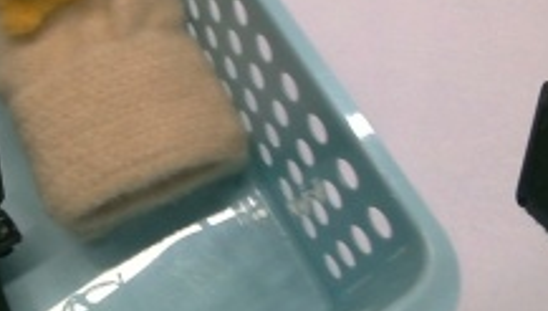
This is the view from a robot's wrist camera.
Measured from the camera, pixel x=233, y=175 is 22 centimeters away.
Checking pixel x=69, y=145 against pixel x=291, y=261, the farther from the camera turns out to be pixel x=291, y=261.
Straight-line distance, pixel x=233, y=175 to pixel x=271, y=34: 8 centimeters.
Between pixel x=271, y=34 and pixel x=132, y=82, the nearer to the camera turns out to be pixel x=271, y=34.
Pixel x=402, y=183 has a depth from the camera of 14 centimeters.
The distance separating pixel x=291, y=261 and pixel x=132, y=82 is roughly 9 centimeters.
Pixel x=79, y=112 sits 17 centimeters from the camera.
